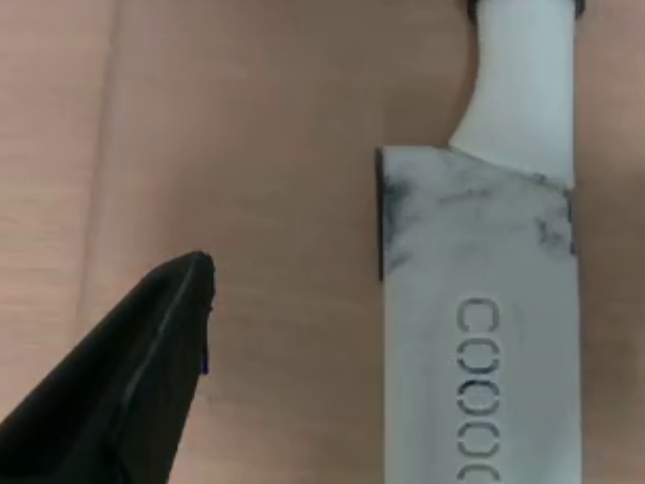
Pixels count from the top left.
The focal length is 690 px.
The range from the camera to the spot at (303, 451) is 161 millimeters.
In the real scene, the spot at (514, 56) and the knife at pixel (474, 417) are separated by 83 millimeters, point to point.
Depth comparison of the spot at (168, 32) and the knife at pixel (474, 417): the farther is the spot at (168, 32).
Between the spot at (550, 85) and the spot at (66, 210), the one lying at greater depth is the spot at (66, 210).
From where the picture was taken, the spot at (316, 89) is about 185 millimeters away.
Straight-line distance, the spot at (316, 89) to the spot at (176, 225): 50 millimeters.
